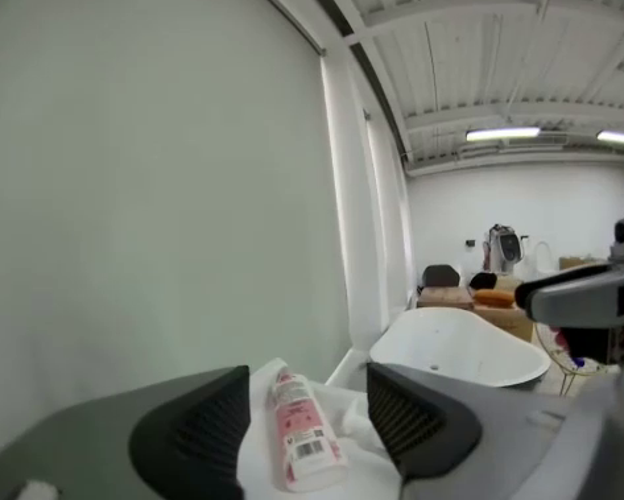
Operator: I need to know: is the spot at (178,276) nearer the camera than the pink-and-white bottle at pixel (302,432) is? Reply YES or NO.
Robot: NO
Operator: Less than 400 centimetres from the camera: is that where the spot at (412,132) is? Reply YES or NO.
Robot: YES
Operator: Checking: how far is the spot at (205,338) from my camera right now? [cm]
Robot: About 37.0 centimetres
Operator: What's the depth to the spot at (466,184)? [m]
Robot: About 3.309 metres
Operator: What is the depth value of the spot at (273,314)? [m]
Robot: About 0.565 metres
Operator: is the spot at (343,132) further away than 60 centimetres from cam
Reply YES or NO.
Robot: YES
